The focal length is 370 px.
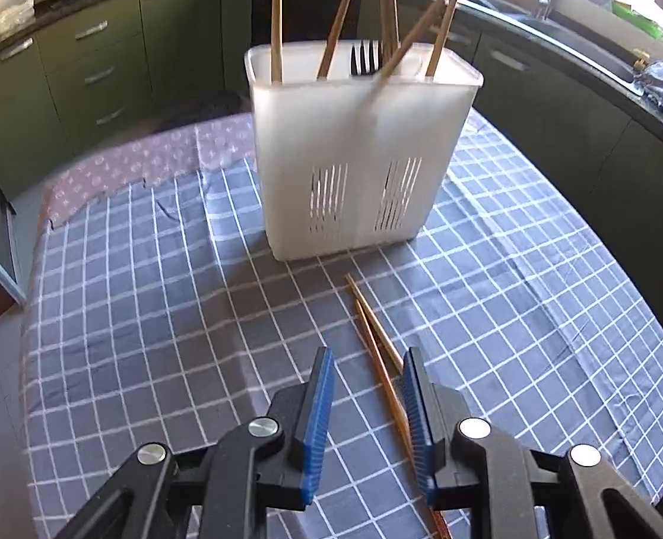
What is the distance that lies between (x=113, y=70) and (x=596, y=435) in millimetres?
1846

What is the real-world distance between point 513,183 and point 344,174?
0.260m

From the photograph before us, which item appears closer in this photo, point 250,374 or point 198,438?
point 198,438

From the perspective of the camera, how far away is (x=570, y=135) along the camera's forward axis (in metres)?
0.660

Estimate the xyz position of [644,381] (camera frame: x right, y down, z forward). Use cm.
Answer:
(29.3, 10.9, 23.8)

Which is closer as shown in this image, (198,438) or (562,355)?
(198,438)

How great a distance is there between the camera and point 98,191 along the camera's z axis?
13.39 inches

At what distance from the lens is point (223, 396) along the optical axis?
0.230m

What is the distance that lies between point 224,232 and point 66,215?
199 mm

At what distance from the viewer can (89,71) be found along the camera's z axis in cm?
112.9

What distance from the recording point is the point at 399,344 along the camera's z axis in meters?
0.260

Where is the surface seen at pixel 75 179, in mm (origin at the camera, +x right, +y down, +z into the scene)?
(-313, -107, 352)

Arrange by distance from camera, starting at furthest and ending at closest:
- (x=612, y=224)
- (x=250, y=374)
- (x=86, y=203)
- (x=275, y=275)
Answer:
(x=612, y=224), (x=86, y=203), (x=275, y=275), (x=250, y=374)

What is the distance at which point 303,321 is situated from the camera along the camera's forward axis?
267mm

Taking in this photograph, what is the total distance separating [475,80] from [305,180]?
0.425 feet

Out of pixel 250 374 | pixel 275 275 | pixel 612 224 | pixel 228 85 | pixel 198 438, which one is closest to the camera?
pixel 198 438

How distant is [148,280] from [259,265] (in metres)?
0.098

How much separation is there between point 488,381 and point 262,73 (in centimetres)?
26.6

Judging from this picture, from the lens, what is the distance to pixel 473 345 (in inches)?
10.29

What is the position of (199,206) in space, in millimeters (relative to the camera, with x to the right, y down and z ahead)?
(-126, -60, 330)

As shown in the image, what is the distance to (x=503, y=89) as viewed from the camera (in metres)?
0.733

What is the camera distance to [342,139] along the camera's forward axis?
0.207 metres

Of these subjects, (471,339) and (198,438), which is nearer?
(198,438)
